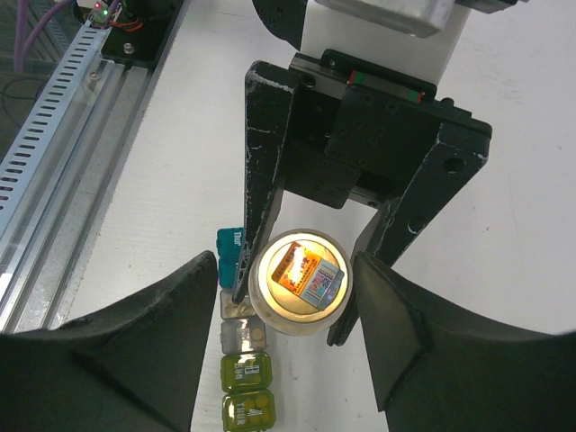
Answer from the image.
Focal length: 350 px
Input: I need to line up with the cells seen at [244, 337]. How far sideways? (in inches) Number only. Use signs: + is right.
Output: -1.5
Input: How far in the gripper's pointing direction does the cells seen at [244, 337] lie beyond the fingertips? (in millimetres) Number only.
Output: 30
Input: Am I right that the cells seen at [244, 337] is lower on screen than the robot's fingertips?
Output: yes
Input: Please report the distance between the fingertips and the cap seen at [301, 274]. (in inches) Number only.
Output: 0.5
